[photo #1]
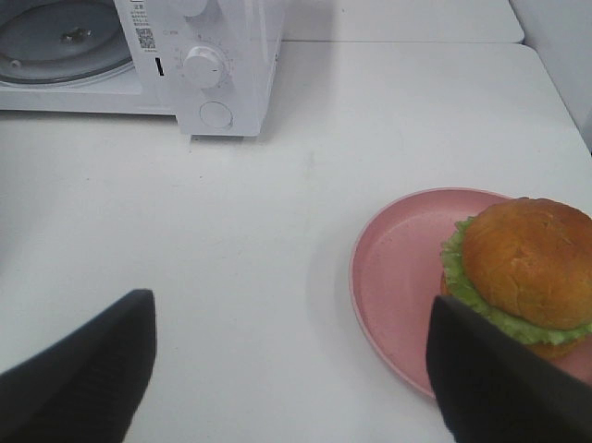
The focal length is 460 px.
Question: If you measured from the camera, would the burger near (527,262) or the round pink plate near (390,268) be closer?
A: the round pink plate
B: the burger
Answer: B: the burger

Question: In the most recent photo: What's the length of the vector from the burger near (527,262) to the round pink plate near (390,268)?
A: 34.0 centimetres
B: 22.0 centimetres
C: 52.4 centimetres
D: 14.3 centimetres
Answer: D: 14.3 centimetres

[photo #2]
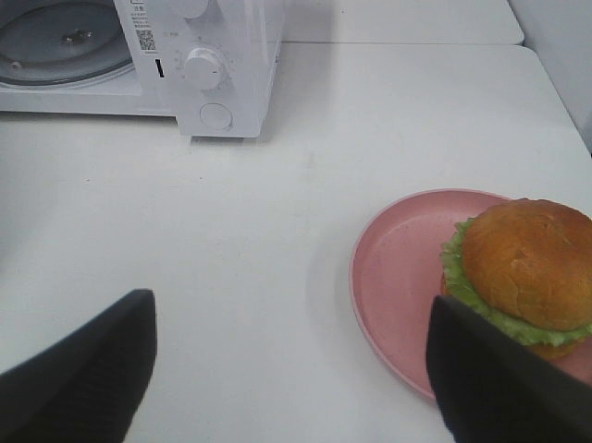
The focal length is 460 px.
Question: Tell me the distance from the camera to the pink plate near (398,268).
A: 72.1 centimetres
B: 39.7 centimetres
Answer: B: 39.7 centimetres

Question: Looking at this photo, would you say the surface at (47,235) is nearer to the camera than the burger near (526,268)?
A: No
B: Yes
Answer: A: No

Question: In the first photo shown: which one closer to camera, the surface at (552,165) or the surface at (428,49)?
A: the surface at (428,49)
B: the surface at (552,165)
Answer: B: the surface at (552,165)

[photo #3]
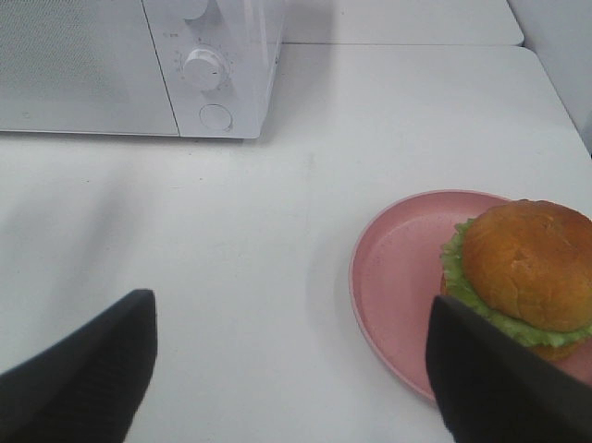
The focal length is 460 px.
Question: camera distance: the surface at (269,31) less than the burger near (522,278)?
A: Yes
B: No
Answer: B: No

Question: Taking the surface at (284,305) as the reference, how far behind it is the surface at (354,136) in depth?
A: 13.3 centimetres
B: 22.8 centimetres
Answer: A: 13.3 centimetres

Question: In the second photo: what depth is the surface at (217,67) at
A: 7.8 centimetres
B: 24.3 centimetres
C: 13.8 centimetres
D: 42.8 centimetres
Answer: D: 42.8 centimetres

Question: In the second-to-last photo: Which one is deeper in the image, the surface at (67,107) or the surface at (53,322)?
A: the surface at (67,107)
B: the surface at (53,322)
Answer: A: the surface at (67,107)

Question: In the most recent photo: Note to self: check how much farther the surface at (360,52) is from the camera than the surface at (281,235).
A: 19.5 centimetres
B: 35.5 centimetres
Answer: A: 19.5 centimetres

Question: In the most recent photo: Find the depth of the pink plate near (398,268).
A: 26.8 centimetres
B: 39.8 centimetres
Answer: B: 39.8 centimetres

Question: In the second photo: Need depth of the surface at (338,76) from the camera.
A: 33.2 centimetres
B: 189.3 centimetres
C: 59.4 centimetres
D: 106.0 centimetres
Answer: C: 59.4 centimetres

